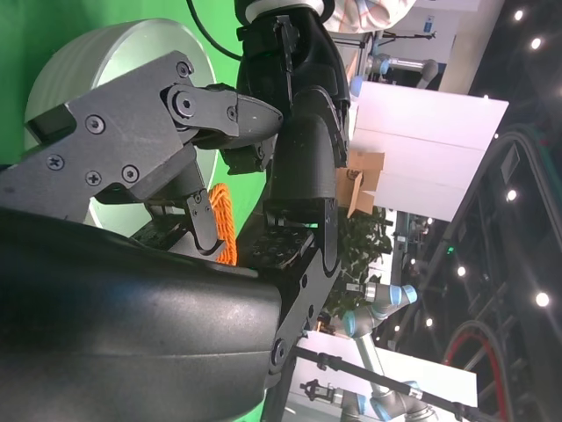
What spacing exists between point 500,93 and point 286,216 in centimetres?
567.6

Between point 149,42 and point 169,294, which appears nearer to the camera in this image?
point 169,294

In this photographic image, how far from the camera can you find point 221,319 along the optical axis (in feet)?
0.272

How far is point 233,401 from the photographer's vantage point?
0.289 ft

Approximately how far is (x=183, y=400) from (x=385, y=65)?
108.26 inches

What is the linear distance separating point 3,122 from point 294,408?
154.9cm

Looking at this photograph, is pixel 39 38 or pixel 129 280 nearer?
pixel 129 280

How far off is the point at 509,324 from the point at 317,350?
9.415 feet

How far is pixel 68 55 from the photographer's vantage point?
0.736 ft

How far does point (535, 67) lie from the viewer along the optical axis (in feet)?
13.342

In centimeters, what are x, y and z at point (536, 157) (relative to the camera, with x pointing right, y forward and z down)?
(264.7, 354.6, -55.1)

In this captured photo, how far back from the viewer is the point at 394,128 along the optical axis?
238.4 centimetres

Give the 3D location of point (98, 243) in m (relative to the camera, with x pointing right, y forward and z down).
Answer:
(-0.040, 0.073, 0.007)

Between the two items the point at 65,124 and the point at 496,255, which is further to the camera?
the point at 496,255

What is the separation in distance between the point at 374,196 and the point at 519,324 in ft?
7.424

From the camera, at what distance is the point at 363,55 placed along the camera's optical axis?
7.739 ft

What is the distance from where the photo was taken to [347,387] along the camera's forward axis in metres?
1.742

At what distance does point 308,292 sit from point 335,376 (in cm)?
185.7

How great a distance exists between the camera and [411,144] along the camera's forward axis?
2.432 metres

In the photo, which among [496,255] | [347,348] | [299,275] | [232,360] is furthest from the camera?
[496,255]

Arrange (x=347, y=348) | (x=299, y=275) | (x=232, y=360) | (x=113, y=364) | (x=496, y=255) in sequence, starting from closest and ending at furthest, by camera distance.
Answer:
(x=113, y=364), (x=232, y=360), (x=299, y=275), (x=347, y=348), (x=496, y=255)

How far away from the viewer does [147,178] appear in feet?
0.345

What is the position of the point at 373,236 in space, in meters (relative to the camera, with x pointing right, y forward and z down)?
(1.136, 4.389, 0.343)
